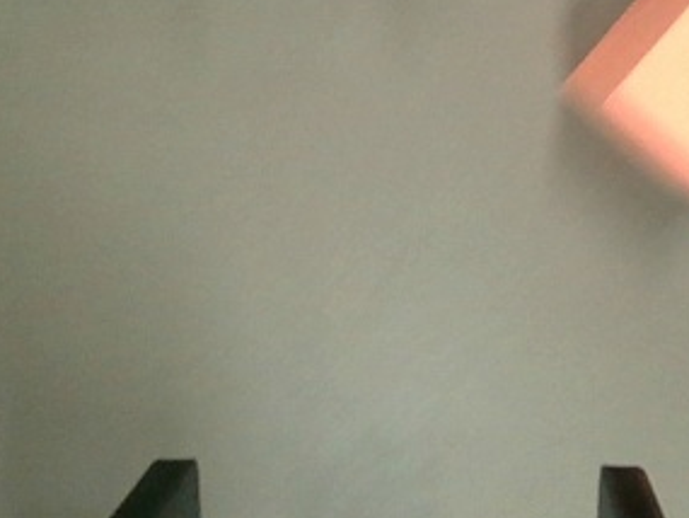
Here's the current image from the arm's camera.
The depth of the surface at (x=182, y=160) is 35.5 cm.
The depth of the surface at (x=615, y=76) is 29.7 cm.
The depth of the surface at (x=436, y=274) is 36.6 cm.
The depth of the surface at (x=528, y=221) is 36.0 cm.
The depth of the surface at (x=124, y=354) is 37.4 cm.
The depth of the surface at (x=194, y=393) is 37.8 cm.
